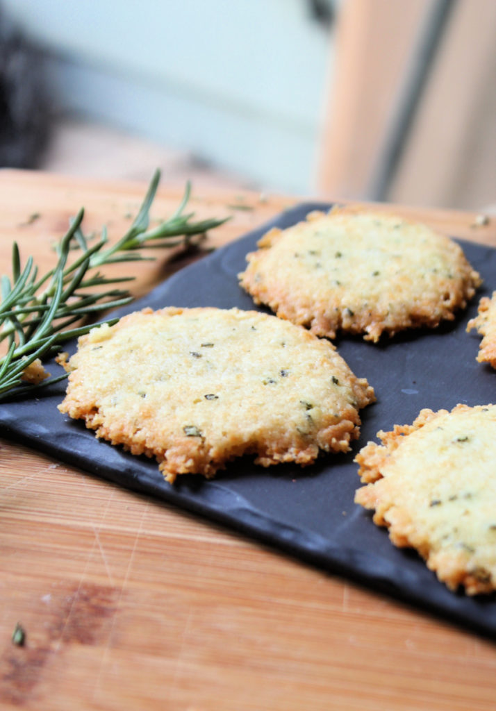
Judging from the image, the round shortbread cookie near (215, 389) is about 7 cm long.
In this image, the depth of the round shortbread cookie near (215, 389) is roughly 22 cm.
